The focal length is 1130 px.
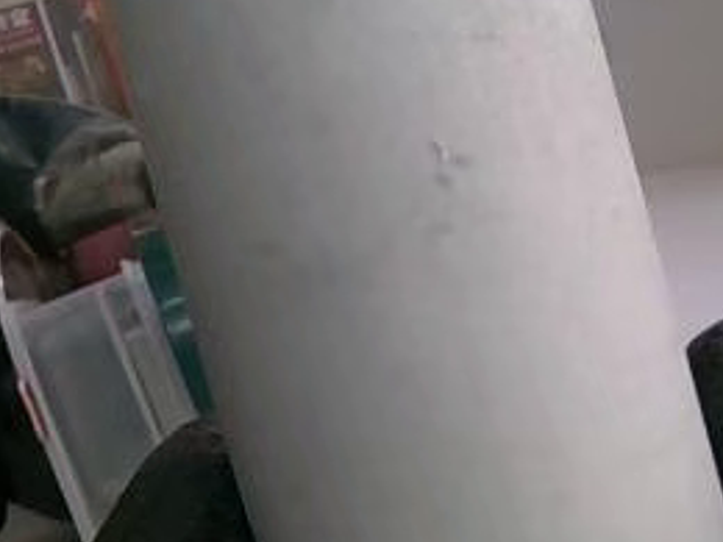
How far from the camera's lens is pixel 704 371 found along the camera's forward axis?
0.077 meters

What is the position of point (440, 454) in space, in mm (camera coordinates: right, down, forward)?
(4, 10, 61)

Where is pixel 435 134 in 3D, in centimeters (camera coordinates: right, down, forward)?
(0.4, -0.7, 6.1)

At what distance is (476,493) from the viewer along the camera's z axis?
0.201ft

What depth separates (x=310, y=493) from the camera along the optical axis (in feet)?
0.213

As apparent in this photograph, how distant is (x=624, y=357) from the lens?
0.063 m

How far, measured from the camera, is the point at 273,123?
0.204ft

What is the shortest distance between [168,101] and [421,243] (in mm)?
18

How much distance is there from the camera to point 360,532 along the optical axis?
0.063 metres

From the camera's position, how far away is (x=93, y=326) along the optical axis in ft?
3.735

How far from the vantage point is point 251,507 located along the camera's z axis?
7.1 cm

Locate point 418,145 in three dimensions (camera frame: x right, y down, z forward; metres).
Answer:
(0.003, -0.007, 0.061)

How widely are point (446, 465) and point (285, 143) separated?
20mm

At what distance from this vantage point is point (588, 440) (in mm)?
62
